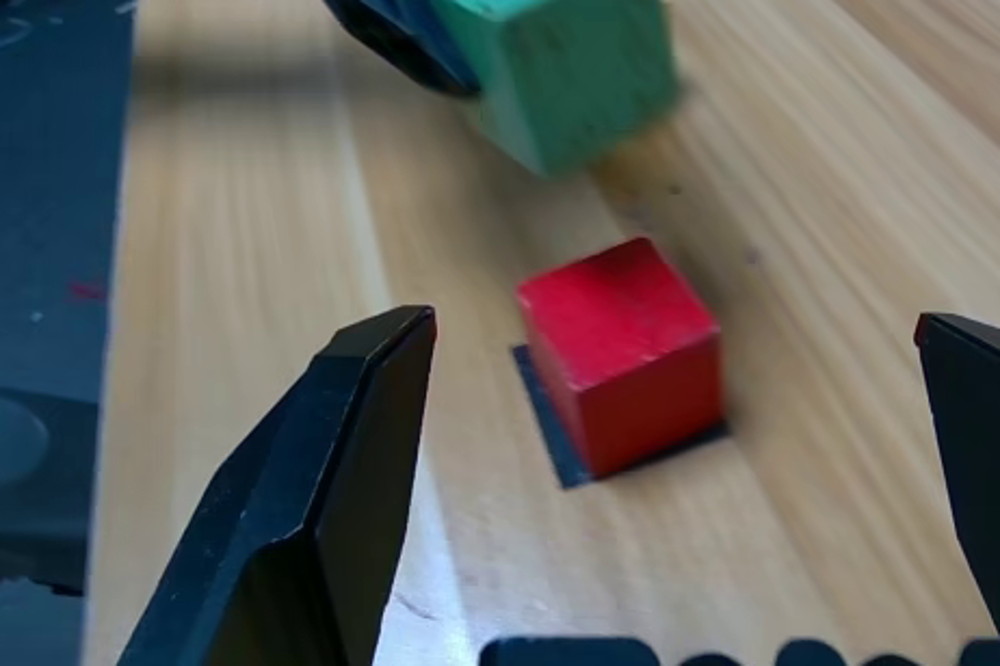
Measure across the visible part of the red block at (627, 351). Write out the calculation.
Physical size ≈ 5.6 cm
Edge pixels: (589, 256), (668, 450)
Size in the image = √((668 − 589)² + (450 − 256)²) = 209 px
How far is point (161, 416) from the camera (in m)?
0.258
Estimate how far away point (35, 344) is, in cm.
137.8
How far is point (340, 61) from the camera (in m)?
0.386
